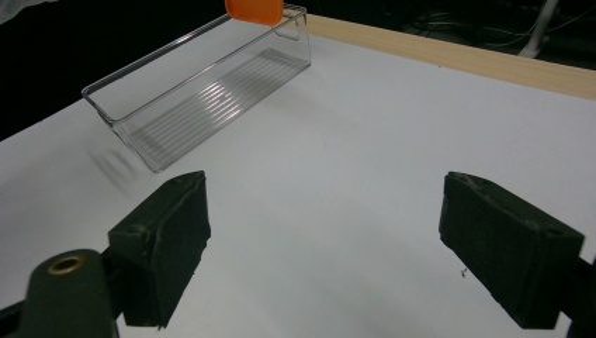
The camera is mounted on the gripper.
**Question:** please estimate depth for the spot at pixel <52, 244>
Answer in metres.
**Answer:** about 0.28 metres

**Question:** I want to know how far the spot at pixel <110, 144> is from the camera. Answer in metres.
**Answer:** about 0.37 metres

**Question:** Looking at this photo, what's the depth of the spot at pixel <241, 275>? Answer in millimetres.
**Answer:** about 231 millimetres

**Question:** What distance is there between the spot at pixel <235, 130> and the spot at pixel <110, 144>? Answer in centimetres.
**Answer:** about 16 centimetres

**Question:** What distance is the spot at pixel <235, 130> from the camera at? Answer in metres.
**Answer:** about 0.35 metres

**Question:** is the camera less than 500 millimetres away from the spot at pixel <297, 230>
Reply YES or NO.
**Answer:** YES

